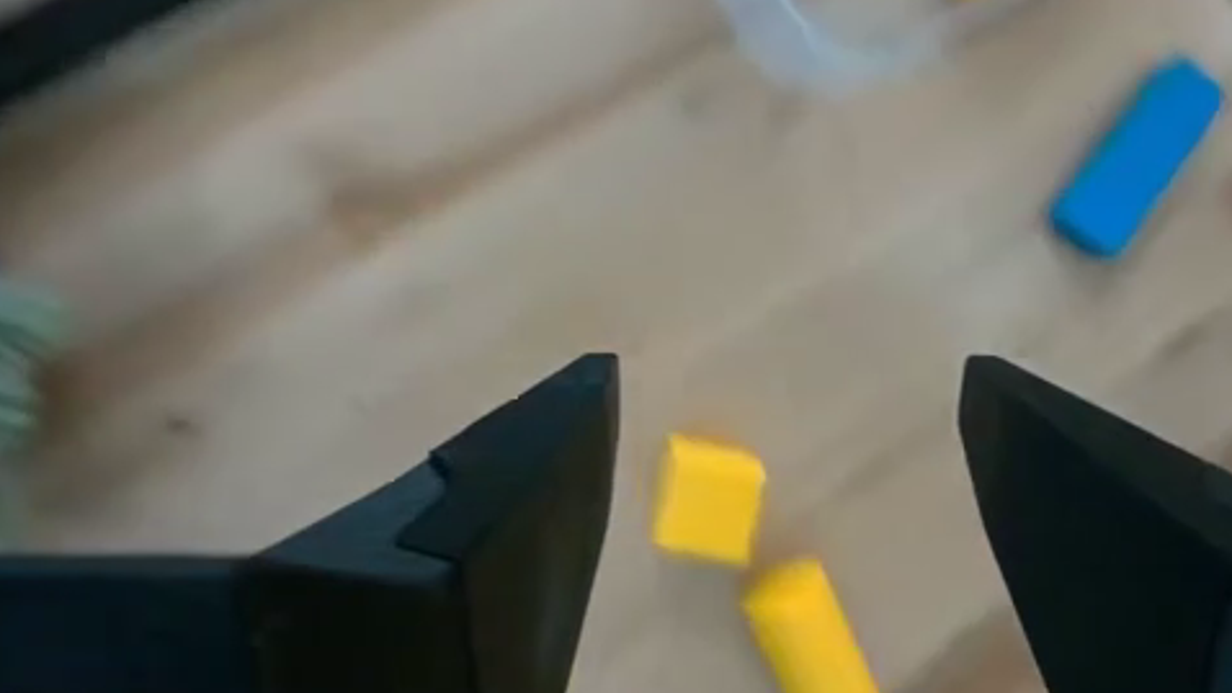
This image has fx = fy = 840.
<question>What is the direct line distance between the blue bar at (x=1137, y=161) and the yellow cube at (x=710, y=498)?</question>
<answer>Approximately 192 mm.</answer>
<question>Let's figure out how wide the blue bar is.</question>
<answer>Approximately 30 mm.</answer>
<question>What's the camera's distance to the yellow cylinder?</question>
<answer>Approximately 266 mm.</answer>
<question>Measure longest side of the blue bar.</question>
<answer>Approximately 82 mm.</answer>
